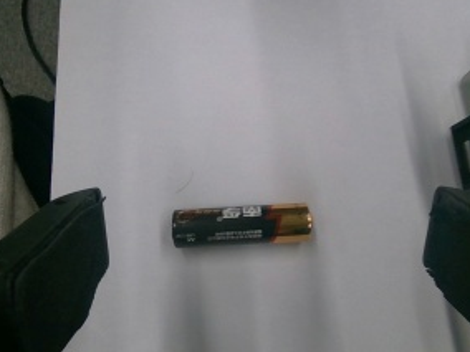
Q: How long is the battery at (x=250, y=223) please in cm? Leave out the unit.
A: 5
Q: Estimate how far from the lens the battery at (x=250, y=223) is. (Unit: cm) Leave out the unit.
A: 13
Q: Would the battery at (x=250, y=223) go between two walls 3 cm apart? (Y/N)
A: Y
